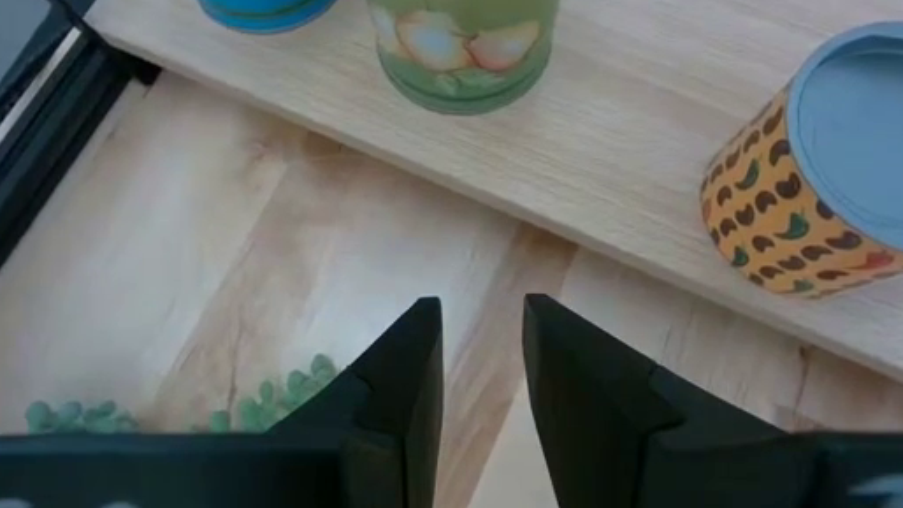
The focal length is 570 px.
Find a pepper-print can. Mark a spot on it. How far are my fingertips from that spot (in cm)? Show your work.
Where the fingertips would meet: pixel (481, 321), depth ≈ 11.0 cm
Pepper-print can: pixel (842, 188), depth ≈ 14.4 cm
Ahead = object depth - fingertip depth = 14.4 - 11.0 = 3.4 cm
Right of the fingertips ≈ 9.5 cm
Down from the fingertips ≈ -2.8 cm
Total distance = √(ahead² + right² + down²) = √(3.4² + 9.5² + (-2.8)²) = 10.5 cm
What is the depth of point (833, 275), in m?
0.158
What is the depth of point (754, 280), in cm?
18.5
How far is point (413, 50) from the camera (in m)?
0.183
